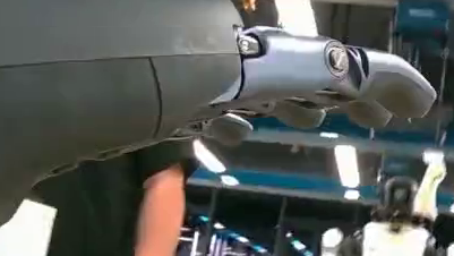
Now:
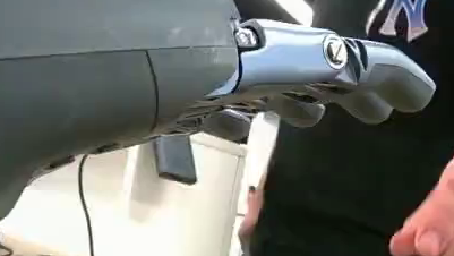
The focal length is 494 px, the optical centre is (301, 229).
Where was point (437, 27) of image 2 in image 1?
hidden
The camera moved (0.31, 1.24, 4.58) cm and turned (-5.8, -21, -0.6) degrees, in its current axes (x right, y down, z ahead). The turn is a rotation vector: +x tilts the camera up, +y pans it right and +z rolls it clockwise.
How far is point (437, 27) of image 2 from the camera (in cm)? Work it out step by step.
Same point in image 1: hidden, so can't triangulate
Depth ≈ 59.1 cm
